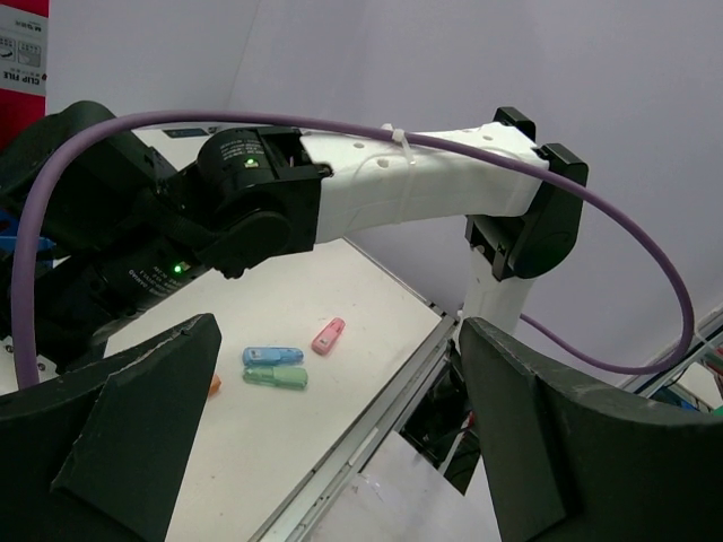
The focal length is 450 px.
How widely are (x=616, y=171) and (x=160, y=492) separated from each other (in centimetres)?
80.1

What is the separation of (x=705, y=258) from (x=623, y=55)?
1.114 ft

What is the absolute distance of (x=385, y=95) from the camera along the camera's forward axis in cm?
85.8

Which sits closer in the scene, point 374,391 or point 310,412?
point 310,412

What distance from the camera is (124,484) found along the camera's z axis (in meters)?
0.092

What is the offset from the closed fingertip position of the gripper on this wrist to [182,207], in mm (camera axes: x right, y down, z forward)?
(-90, -55, 99)

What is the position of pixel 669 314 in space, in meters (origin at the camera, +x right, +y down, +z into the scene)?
(0.529, 0.065, 0.734)

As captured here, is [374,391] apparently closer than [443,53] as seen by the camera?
Yes

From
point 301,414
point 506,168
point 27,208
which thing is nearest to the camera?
point 27,208

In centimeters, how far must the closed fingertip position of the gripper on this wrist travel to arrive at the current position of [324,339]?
51.7

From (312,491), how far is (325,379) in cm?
15.9

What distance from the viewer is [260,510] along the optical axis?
0.450 metres

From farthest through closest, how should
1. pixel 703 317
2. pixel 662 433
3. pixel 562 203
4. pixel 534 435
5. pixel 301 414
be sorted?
pixel 703 317
pixel 301 414
pixel 562 203
pixel 534 435
pixel 662 433

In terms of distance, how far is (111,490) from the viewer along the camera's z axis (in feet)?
0.284

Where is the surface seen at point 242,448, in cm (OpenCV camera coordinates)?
(-12.3, 19.3, 49.0)

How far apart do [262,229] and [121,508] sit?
0.177 meters

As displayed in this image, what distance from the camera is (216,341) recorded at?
0.502 feet

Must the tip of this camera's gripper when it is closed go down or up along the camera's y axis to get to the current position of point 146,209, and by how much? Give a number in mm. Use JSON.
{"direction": "up", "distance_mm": 52}

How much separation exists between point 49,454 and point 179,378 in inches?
1.97

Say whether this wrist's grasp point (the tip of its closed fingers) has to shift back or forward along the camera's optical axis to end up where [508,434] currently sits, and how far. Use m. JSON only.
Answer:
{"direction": "back", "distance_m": 0.047}

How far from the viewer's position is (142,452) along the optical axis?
0.099 m

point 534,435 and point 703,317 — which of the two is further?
point 703,317

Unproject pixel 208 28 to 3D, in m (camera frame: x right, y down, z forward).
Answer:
(-0.285, -0.487, 0.866)

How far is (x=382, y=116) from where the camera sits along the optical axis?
2.870 feet

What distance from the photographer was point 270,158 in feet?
0.860

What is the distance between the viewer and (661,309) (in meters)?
0.738

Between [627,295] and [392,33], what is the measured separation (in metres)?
0.630
